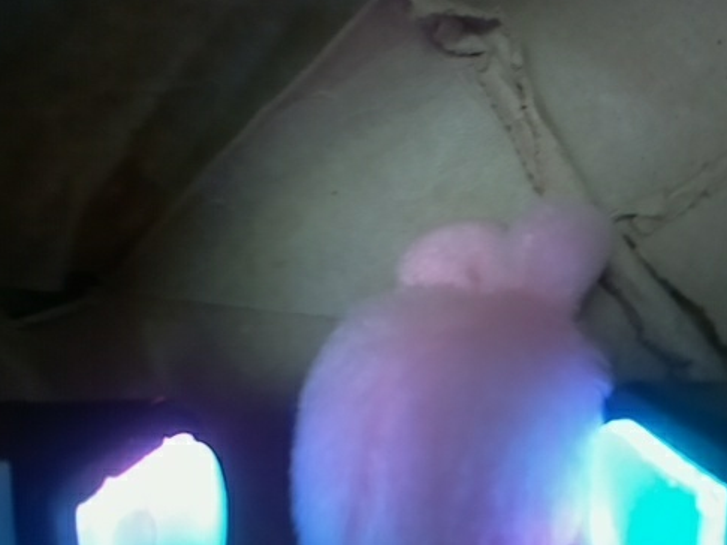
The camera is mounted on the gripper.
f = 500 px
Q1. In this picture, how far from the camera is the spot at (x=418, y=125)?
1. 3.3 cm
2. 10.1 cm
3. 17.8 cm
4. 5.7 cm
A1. 2

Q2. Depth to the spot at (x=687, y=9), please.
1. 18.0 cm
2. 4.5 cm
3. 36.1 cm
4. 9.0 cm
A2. 4

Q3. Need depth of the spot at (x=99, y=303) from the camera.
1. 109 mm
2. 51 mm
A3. 1

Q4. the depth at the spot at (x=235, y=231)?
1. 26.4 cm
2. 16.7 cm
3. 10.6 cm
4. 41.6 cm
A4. 3

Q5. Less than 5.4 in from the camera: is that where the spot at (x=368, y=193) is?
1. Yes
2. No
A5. 1

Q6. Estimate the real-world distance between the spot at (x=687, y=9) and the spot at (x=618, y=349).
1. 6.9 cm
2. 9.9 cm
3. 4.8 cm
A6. 1

